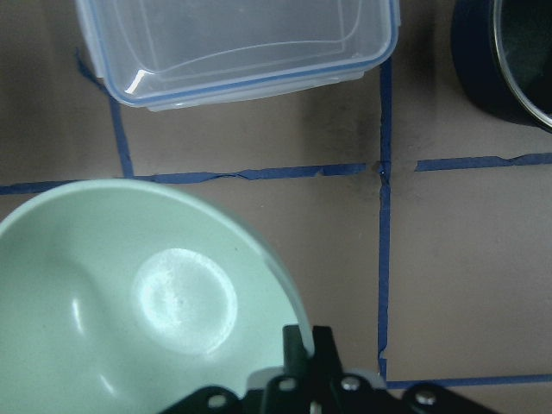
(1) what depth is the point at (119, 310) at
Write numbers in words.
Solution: twenty centimetres
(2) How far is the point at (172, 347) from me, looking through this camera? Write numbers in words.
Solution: twenty centimetres
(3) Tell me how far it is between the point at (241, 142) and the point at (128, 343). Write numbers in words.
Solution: twenty-one centimetres
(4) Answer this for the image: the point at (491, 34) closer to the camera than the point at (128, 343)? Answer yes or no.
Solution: no
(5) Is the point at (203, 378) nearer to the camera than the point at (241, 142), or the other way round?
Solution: the point at (203, 378)
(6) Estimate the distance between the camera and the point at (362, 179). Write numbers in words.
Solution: thirty-seven centimetres
